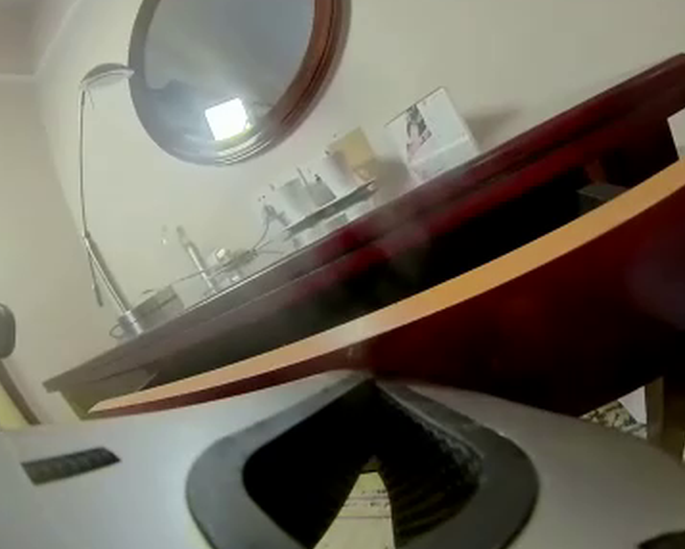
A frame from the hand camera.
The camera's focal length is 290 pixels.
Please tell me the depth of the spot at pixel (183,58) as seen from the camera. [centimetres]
about 71 cm

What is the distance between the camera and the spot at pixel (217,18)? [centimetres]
about 63 cm

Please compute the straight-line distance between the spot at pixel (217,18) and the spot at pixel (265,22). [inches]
about 7 in

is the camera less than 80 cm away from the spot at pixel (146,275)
nope

